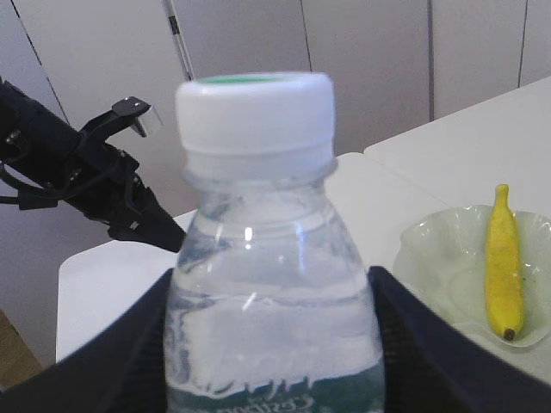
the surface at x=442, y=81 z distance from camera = 159.1 cm.
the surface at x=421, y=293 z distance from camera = 50.6 cm.
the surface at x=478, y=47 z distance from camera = 137.4 cm.
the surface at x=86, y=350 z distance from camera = 7.7 cm.
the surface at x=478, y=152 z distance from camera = 81.8 cm.
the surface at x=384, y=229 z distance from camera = 66.9 cm.
